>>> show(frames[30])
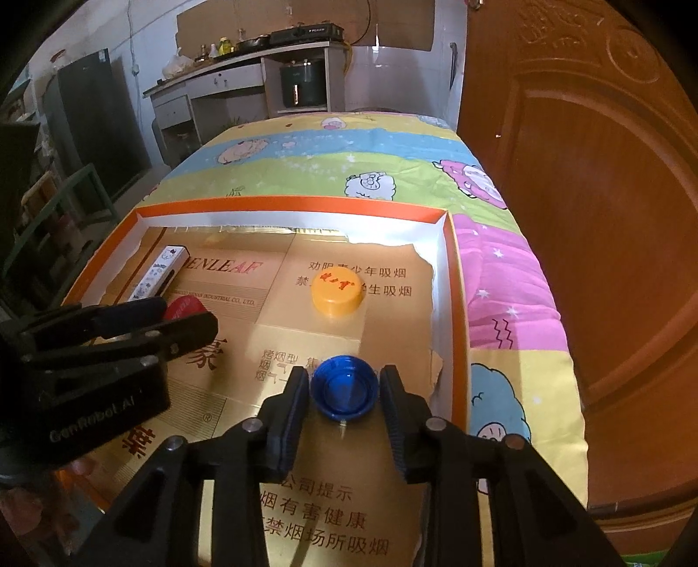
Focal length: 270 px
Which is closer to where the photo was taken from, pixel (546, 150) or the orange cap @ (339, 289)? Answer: The orange cap @ (339, 289)
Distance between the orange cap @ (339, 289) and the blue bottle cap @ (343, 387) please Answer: 2.3in
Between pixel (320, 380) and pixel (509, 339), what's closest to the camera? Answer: Pixel (320, 380)
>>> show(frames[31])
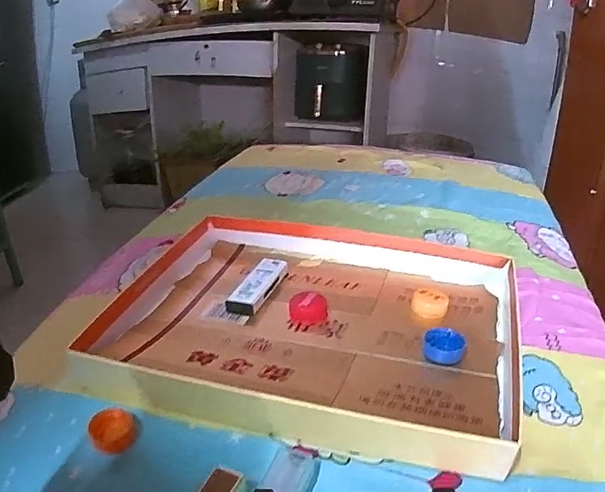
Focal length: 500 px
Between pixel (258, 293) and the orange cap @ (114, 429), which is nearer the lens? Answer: The orange cap @ (114, 429)
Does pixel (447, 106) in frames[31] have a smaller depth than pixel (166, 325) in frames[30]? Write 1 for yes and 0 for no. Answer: 0
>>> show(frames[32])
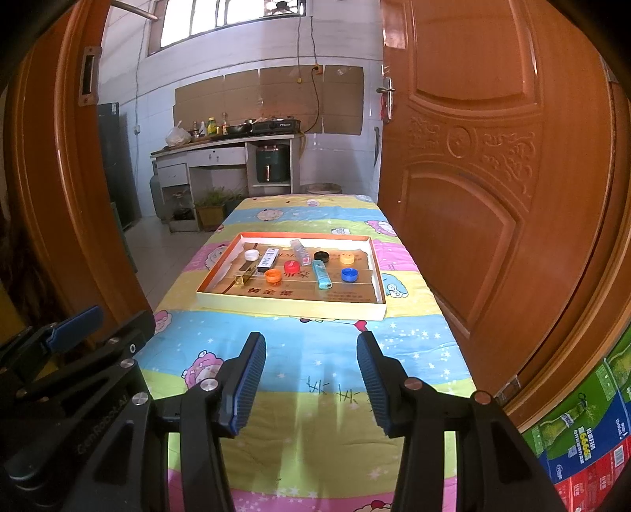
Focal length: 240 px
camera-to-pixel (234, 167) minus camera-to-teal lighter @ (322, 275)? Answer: 55.7in
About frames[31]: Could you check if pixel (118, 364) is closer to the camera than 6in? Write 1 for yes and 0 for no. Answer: 0
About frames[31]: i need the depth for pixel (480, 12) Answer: 69.7in
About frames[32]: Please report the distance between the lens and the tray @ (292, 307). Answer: 14.0in
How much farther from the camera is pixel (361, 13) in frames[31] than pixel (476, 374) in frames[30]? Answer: 52.1in
